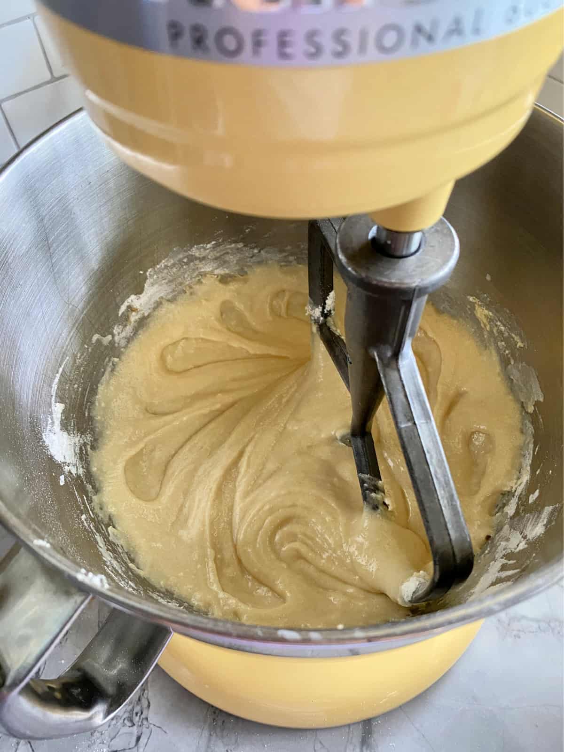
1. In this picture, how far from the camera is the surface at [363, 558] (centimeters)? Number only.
44.2
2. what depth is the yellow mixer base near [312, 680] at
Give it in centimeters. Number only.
42.1
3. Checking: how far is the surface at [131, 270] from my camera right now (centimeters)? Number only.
51.9
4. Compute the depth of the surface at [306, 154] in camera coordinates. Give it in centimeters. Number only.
24.7
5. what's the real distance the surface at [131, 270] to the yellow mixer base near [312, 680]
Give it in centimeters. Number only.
26.4
